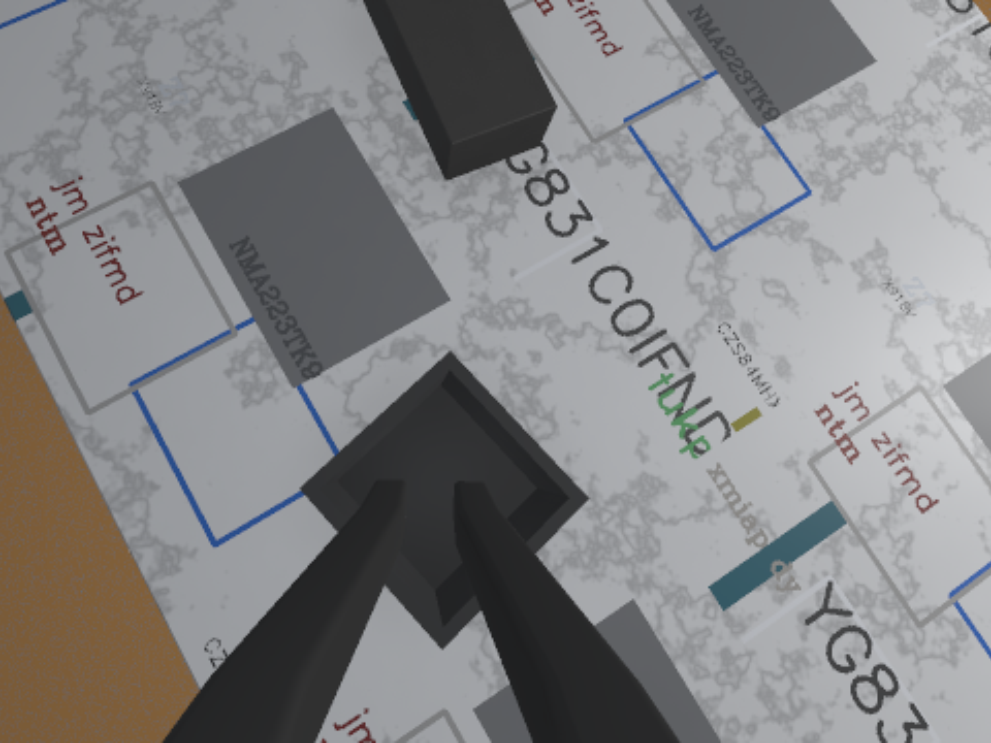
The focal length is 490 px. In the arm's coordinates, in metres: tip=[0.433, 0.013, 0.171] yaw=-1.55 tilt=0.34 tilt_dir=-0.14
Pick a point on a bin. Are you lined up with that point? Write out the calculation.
Bin: at (430, 475)
Going straight down, the gripper lands at: (416, 473)
Error right in the picture ≈ 0.007 m
Error up in the picture ≈ -0.001 m
Picture right, in the arm's axes = (cos(yaw), sin(yaw)) = (cos(-1.55), sin(-1.55)) = (0.021, -1.000)
Picture up, in the arm's axes = (-sin(yaw), cos(yaw)) = (1.000, 0.021)
Move = error right × picture right + error up × picture up = 0.007 × (0.021, -1.000) + (-0.001) × (1.000, 0.021) = (-0.001, -0.007) m
New position = tip + move = (0.433, 0.013) + (-0.001, -0.007) = (0.432, 0.006) m
Distance to move = √((-0.001)² + (-0.007)²) = 0.007 m
Lined up (within 0.02 m)? 0.007 < 0.02, so yes
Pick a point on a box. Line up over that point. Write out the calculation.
Box: at (465, 79)
Going straight down, the gripper lands at: (416, 473)
Error right in the picture ≈ 0.022 m
Error up in the picture ≈ 0.226 m
Picture right, in the arm's axes = (cos(yaw), sin(yaw)) = (cos(-1.55), sin(-1.55)) = (0.021, -1.000)
Picture up, in the arm's axes = (-sin(yaw), cos(yaw)) = (1.000, 0.021)
Move = error right × picture right + error up × picture up = 0.022 × (0.021, -1.000) + 0.226 × (1.000, 0.021) = (0.226, -0.017) m
New position = tip + move = (0.433, 0.013) + (0.226, -0.017) = (0.659, -0.004) m
Distance to move = √(0.226² + (-0.017)²) = 0.227 m
Lined up before moving (within 0.02 m)? 0.227 ≥ 0.02, so no
